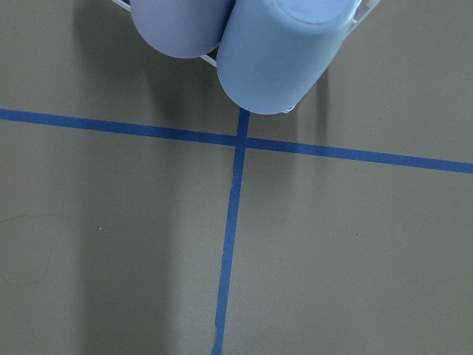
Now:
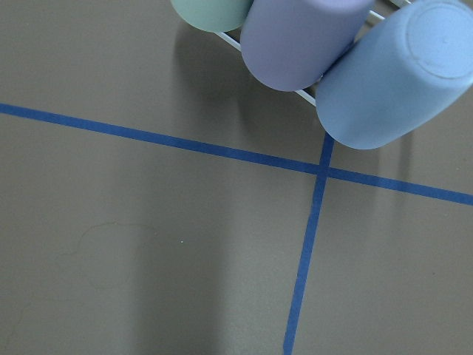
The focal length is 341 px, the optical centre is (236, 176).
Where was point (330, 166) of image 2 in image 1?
[248, 136]
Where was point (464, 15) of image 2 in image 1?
out of view
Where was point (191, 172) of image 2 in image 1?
[103, 154]
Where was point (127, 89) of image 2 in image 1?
[24, 69]
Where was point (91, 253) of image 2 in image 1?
[2, 249]
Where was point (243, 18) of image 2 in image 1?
out of view
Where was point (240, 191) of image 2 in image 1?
[157, 170]
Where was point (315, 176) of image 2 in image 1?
[233, 147]
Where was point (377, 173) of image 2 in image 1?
[295, 139]
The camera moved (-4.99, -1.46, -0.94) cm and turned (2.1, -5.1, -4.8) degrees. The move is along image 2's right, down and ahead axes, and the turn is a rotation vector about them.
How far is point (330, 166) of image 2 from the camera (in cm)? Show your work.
Same point in image 1: (248, 136)
Lens distortion: small
With the camera's turn undone = (248, 136) rotated by (-2.1, 5.1, 4.8) degrees = (281, 151)
Parallax in x = 281 - 330 = -49 px
Pixels from centre = 281 - 236 = 45 px
Depth = (focal length * move right - pixels from centre * move ahead) / parallax = (341 * (-4.99) - 45 * (-0.94)) / (-49) = (-1701.59 - (-42.3)) / (-49) = -1659.29 / (-49) = 33.9 cm
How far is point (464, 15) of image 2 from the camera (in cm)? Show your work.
Same point in image 1: out of view, so can't triangulate
Depth ~ 18.1 cm
